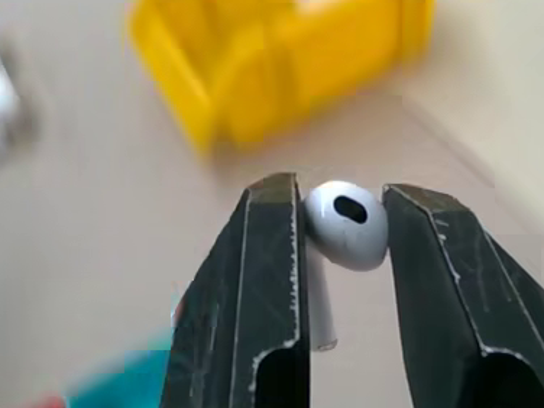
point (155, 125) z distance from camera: 31 centimetres
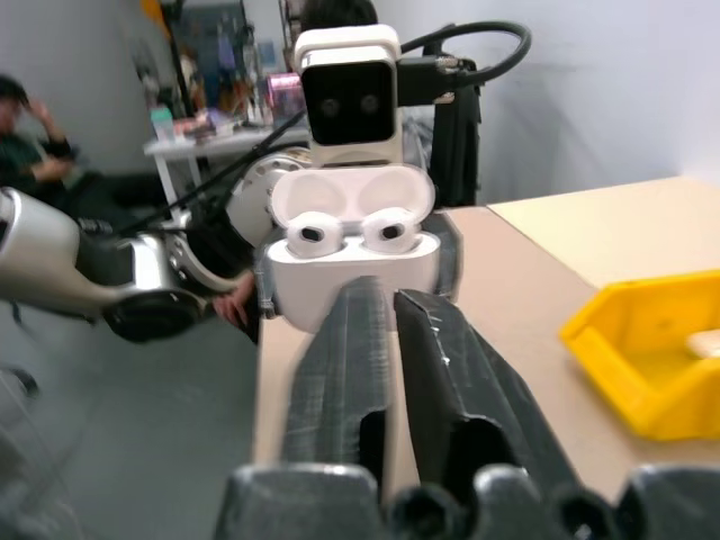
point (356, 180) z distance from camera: 15 centimetres
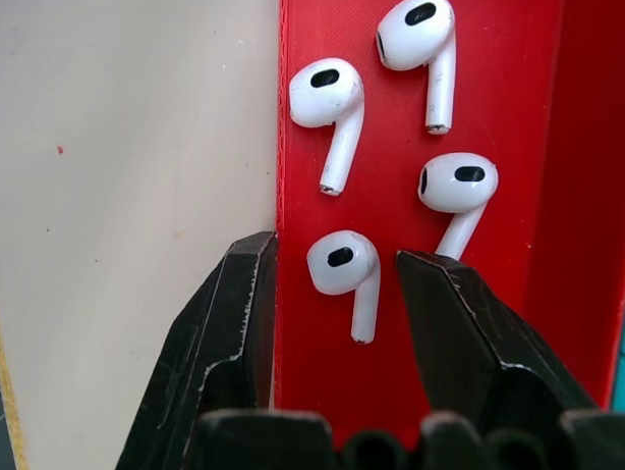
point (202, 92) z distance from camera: 11 centimetres
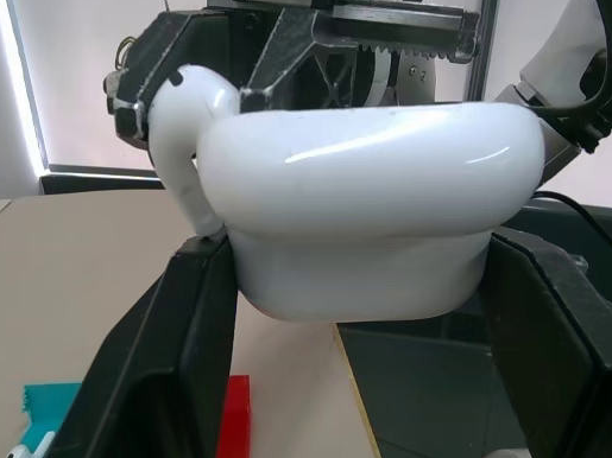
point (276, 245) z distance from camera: 8 centimetres
